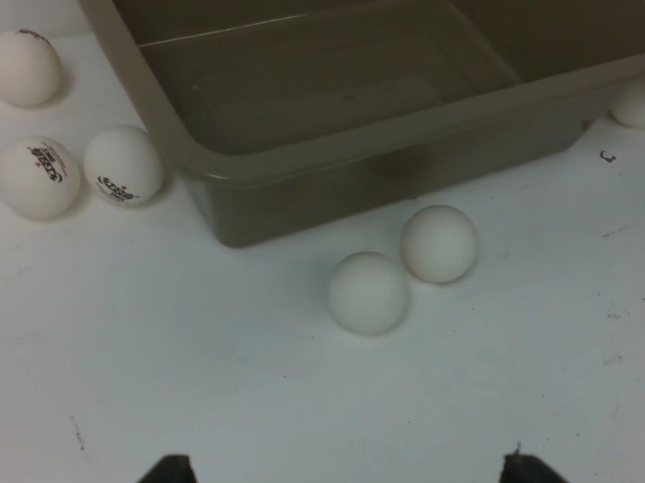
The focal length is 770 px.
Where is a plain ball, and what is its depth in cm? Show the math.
Pixel: (370, 288)
Edge pixels: (368, 252), (368, 334)
Size in the image = 334 − 252 = 82 px
Actual size ≈ 4.0 cm
Depth = focal length × actual size ÷ size in the image = 770 × 4.0 ÷ 82 = 37.6 cm
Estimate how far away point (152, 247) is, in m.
0.40
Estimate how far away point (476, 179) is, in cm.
47.8
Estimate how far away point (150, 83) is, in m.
0.33
